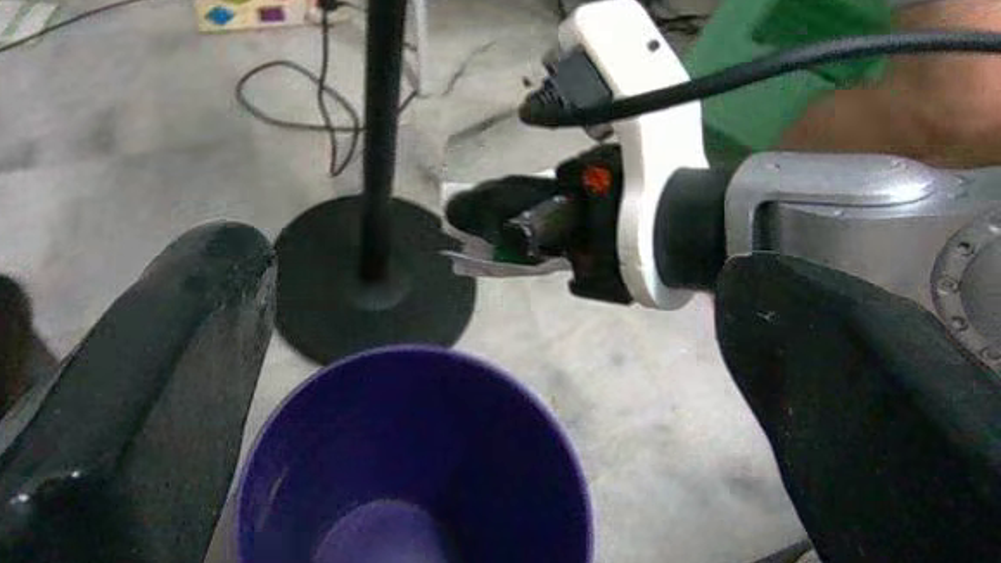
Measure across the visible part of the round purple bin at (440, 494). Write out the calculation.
Physical span: about 26.0 cm
Opposite edges: (239, 494), (586, 494)
Span in pixels = 586 - 239 = 347 px
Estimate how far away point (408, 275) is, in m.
0.94
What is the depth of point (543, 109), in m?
0.24
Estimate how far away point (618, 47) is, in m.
0.25
